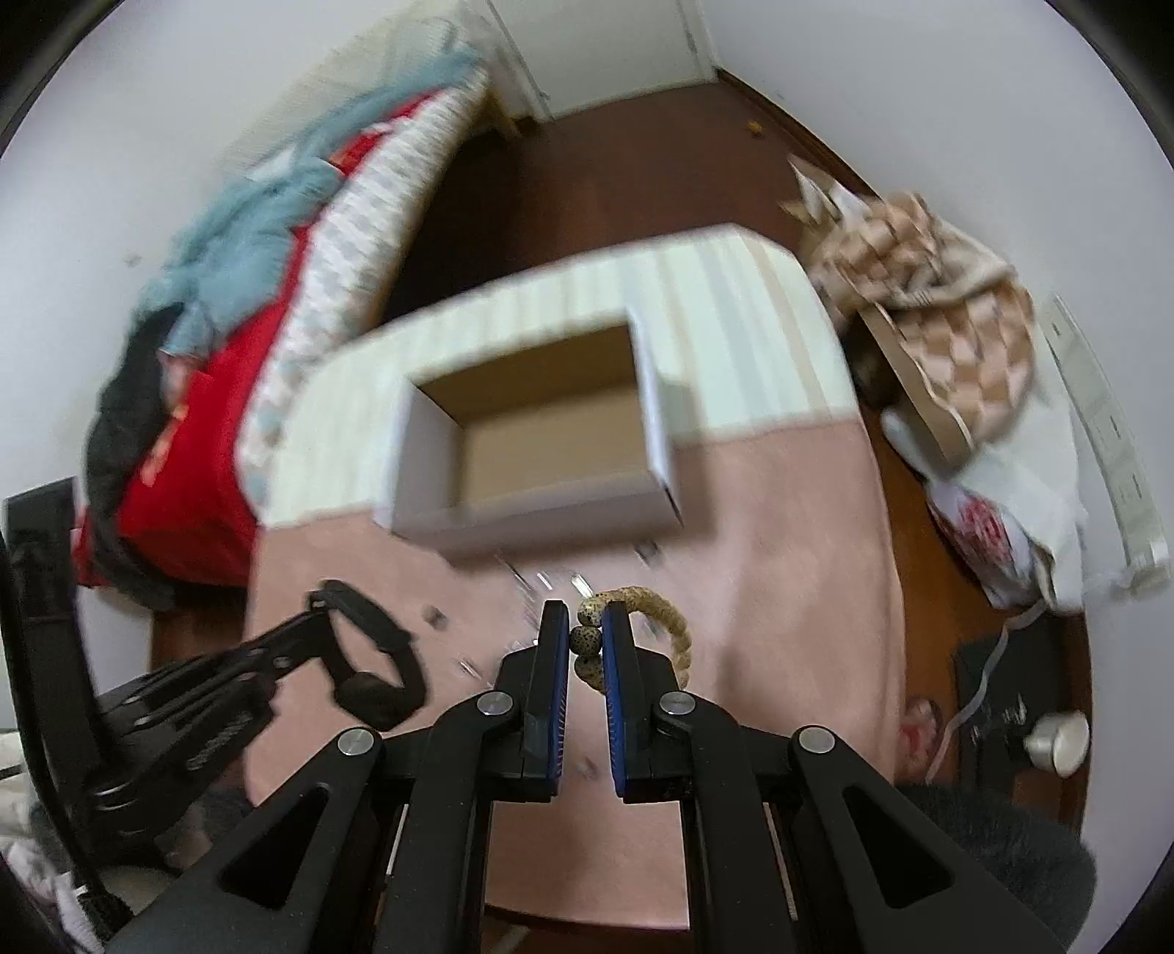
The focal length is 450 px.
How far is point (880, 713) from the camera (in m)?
0.200
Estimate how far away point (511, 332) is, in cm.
40.1
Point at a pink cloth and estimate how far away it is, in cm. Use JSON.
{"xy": [780, 571], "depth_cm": 25.1}
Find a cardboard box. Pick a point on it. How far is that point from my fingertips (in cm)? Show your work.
Where the fingertips would meet: pixel (587, 624), depth ≈ 12.9 cm
Cardboard box: pixel (540, 445), depth ≈ 33.8 cm
Forward = object depth - fingertip depth = 33.8 - 12.9 = 20.9 cm
Right of the fingertips ≈ -3.3 cm
Down from the fingertips ≈ -7.7 cm
Straight-line distance = √(forward² + right² + down²) = √(20.9² + (-3.3)² + (-7.7)²) = 22.5 cm
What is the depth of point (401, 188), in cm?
74.2
